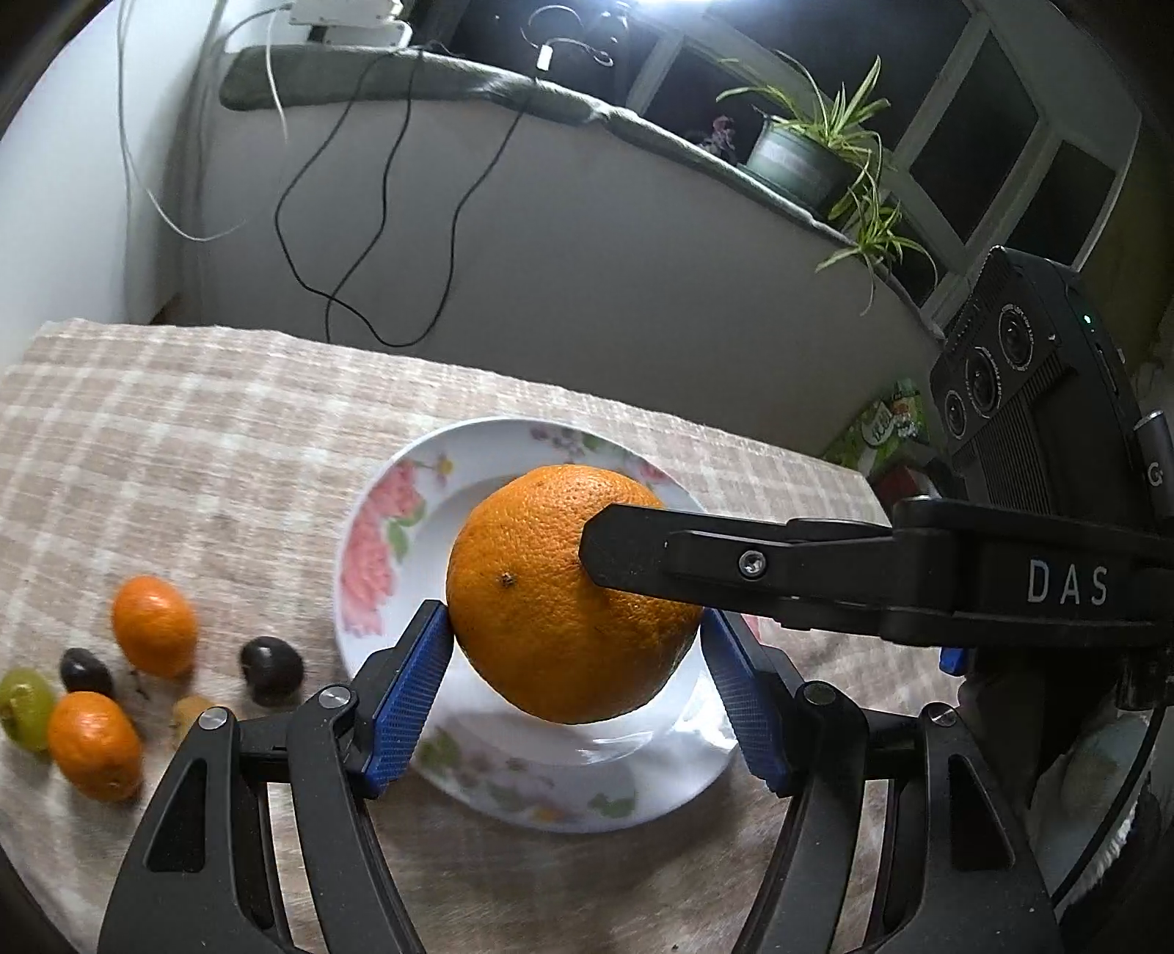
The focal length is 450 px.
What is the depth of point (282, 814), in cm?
9.5
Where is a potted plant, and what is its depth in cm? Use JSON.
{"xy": [817, 153], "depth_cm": 42.8}
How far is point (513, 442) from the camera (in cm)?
21.0
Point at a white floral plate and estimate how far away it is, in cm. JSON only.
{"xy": [515, 766], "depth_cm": 12.5}
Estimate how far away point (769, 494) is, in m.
0.33
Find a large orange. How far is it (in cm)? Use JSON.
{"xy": [572, 650], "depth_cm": 9.6}
